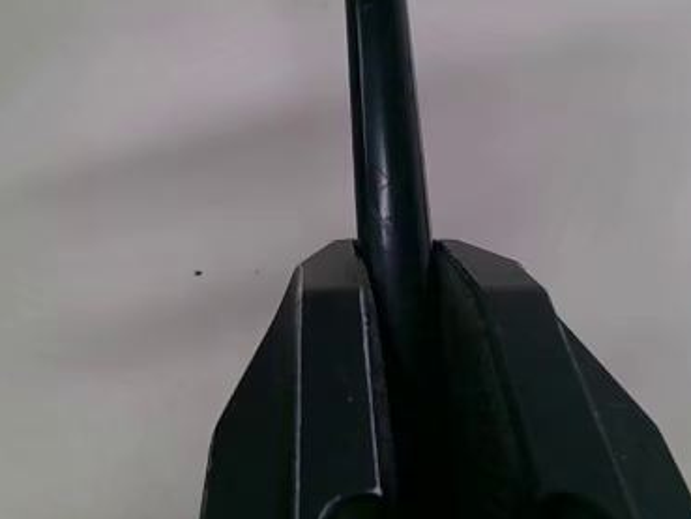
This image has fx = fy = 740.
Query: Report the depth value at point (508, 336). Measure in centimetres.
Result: approx. 7.0 centimetres
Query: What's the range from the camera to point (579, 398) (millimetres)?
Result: approx. 66 millimetres
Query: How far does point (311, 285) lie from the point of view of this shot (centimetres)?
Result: approx. 7.7 centimetres
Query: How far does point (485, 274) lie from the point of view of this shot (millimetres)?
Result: approx. 79 millimetres
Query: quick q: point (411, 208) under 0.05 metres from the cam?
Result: no
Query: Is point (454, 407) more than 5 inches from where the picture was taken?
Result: no
